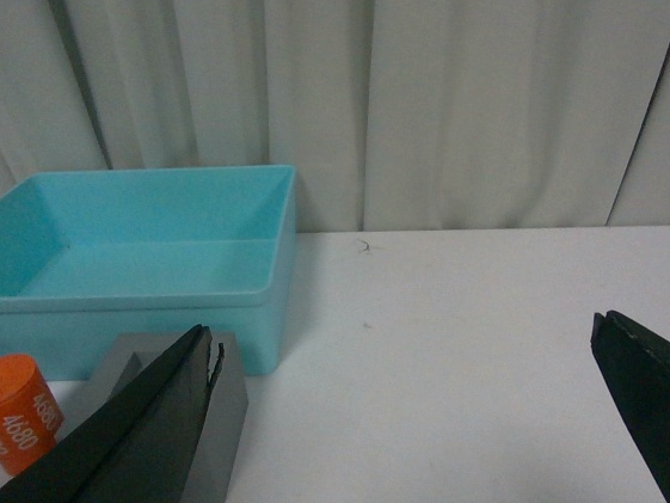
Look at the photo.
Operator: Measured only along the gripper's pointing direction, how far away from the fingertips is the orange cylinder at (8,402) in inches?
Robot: Around 5.2 in.
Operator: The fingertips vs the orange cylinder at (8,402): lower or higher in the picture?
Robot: Higher.
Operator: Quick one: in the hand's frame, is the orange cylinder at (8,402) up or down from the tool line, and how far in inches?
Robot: Down: 7.4 in.
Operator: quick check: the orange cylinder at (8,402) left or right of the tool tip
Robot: Left.
